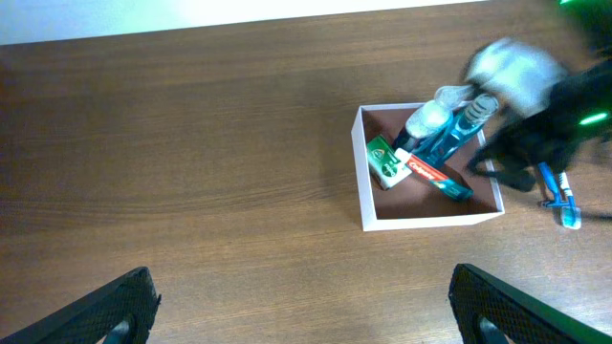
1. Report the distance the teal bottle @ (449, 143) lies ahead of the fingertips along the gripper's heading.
14.9 in
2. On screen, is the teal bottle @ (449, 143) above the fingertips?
yes
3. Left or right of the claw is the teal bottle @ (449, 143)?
right
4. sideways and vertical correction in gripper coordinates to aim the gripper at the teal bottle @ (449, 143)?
8.6 in to the right, 3.9 in down
